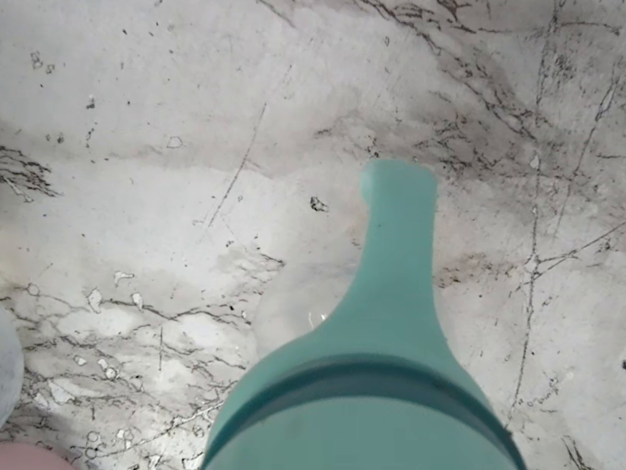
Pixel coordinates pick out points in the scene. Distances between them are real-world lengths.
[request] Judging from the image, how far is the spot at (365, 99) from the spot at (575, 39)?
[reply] 0.087m.
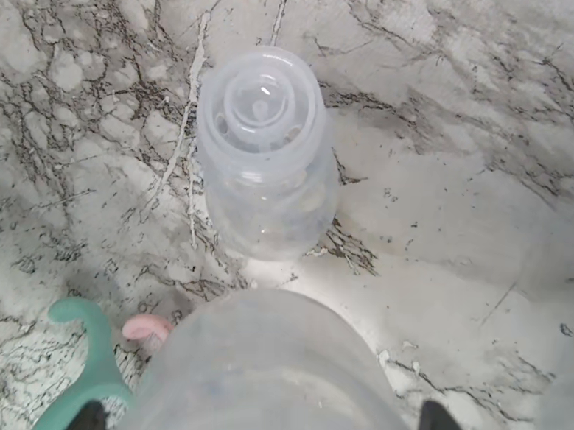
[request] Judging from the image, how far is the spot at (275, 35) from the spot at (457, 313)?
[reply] 0.216m.
